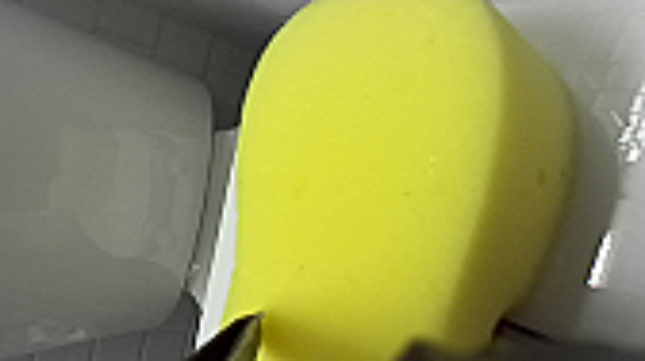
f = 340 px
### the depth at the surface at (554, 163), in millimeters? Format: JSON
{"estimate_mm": 97}

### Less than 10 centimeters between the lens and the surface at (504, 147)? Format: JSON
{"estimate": true}

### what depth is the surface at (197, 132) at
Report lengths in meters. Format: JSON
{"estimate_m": 0.401}

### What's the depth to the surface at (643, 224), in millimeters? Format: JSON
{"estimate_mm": 96}

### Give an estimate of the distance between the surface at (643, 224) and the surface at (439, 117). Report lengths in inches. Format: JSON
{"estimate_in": 2.8}

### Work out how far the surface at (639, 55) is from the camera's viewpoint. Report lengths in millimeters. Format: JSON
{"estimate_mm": 102}

